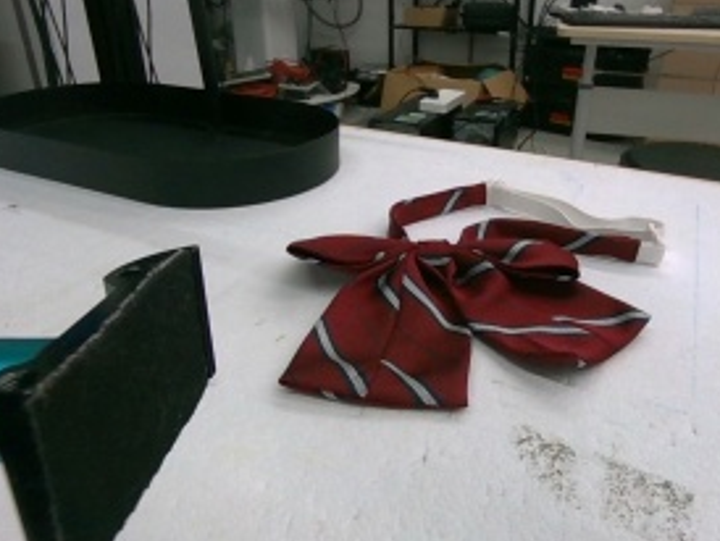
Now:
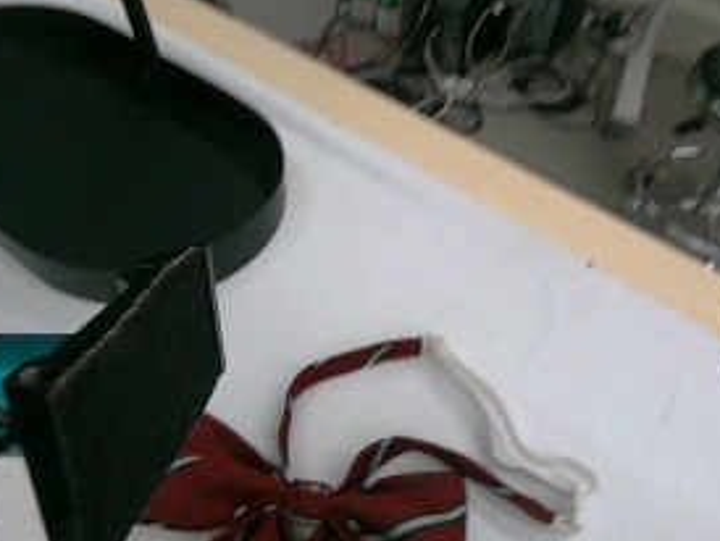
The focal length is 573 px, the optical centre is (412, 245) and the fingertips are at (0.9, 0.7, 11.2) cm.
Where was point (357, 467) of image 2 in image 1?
[466, 233]
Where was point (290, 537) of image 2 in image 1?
[427, 266]
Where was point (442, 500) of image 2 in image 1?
[544, 242]
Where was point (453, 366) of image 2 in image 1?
[518, 193]
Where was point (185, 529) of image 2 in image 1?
[336, 270]
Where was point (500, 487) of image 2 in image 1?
[586, 235]
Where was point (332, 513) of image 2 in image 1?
[458, 249]
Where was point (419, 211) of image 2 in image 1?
[447, 156]
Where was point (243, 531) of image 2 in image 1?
[385, 272]
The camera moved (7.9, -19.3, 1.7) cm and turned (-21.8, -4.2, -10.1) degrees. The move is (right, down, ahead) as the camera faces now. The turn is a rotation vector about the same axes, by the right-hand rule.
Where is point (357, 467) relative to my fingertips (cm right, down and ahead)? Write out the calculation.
Same point in image 1: (466, 233)
Lens distortion: small
With the camera's turn undone = (466, 233) rotated by (21.8, 4.2, 10.1) degrees = (537, 17)
Shift in y = 17 - 467 = -450 px
Pixels from centre = 17 - 245 = -228 px
Depth = (focal length · move down - pixels from centre · move ahead) / shift = (573 · (-19.3) - (-228) · 1.7) / (-450) = (-11058.9 - (-387.6)) / (-450) = -10671.3 / (-450) = 23.7 cm
Right of the camera = (x - centre x) · depth / focal length = (357 - 412) · 23.7 / 573 = -2.3 cm
Down from the camera = (y - centre y) · depth / focal length = (467 - 245) · 23.7 / 573 = 9.2 cm
Offset = (right, down, depth) - fingertips = (-2.3, 9.2, 23.7) - (0.9, 0.7, 11.2) = (-3.2, 8.5, 12.5) cm
Between the fingers? no
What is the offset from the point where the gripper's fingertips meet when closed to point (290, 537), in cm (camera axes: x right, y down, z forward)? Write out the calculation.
Same point in image 1: (427, 266)
Lens distortion: small
With the camera's turn undone = (427, 266) rotated by (21.8, 4.2, 10.1) degrees = (488, 47)
Shift in y = 47 - 537 = -490 px
Pixels from centre = 47 - 245 = -198 px
Depth = (focal length · move down - pixels from centre · move ahead) / shift = (573 · (-19.3) - (-198) · 1.7) / (-490) = (-11058.9 - (-336.6)) / (-490) = -10722.3 / (-490) = 21.9 cm
Right of the camera = (x - centre x) · depth / focal length = (290 - 412) · 21.9 / 573 = -4.7 cm
Down from the camera = (y - centre y) · depth / focal length = (537 - 245) · 21.9 / 573 = 11.2 cm
Offset = (right, down, depth) - fingertips = (-4.7, 11.2, 21.9) - (0.9, 0.7, 11.2) = (-5.6, 10.5, 10.7) cm
Between the fingers? no
